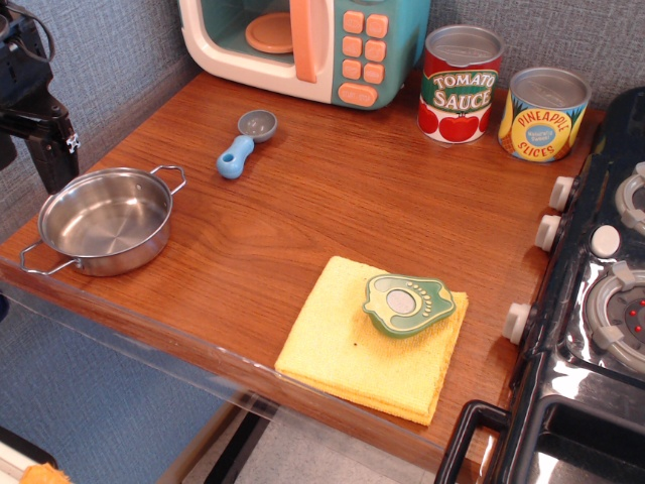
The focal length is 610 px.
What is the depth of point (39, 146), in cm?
39.3
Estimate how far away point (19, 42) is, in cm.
38.3
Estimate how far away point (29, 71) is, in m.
0.396
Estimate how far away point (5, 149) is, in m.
0.447
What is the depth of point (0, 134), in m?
0.439
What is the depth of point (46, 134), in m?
0.392
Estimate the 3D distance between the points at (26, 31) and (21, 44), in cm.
0.9
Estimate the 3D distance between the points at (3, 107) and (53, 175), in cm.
5.2
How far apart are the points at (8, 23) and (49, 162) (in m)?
0.087
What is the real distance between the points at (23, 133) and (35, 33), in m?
0.065
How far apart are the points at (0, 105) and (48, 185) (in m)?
0.061
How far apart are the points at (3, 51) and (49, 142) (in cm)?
5.9
